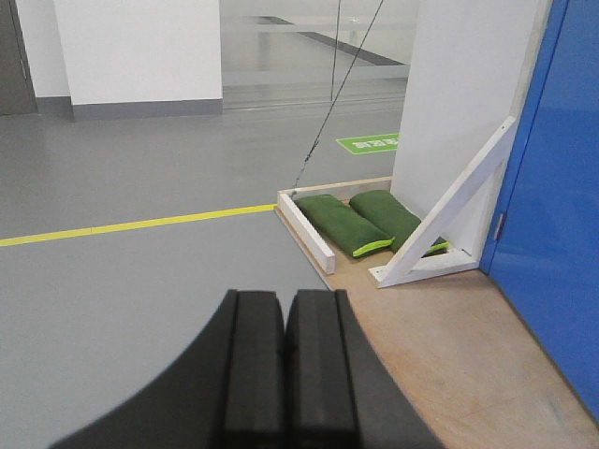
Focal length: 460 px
Of the two, the point at (499, 408) and the point at (498, 32), which one is farther back?
A) the point at (499, 408)
B) the point at (498, 32)
Answer: B
Of the two, the point at (500, 53) and the point at (579, 66), which one is farther back?
A) the point at (579, 66)
B) the point at (500, 53)
Answer: B
Of the two, the point at (152, 209) and the point at (485, 253), which one is farther back?
A) the point at (485, 253)
B) the point at (152, 209)
Answer: B
what's the real distance the point at (499, 408) to the point at (152, 209)
A) 1.06 metres
B) 3.01 metres
C) 2.12 metres
D) 1.50 metres
Answer: D
Checking: how far is the point at (143, 237) from my camera right now?
A) 0.88 metres
B) 1.81 metres
Answer: B
Compute the norm of the vector from the point at (579, 66) to the point at (500, 53).
A) 0.56 metres
B) 1.10 metres
C) 0.15 metres
D) 0.29 metres
Answer: D
How distant is the point at (143, 237) from the point at (498, 32)?
A) 0.72 metres
B) 2.86 metres
C) 1.43 metres
D) 0.36 metres
Answer: C
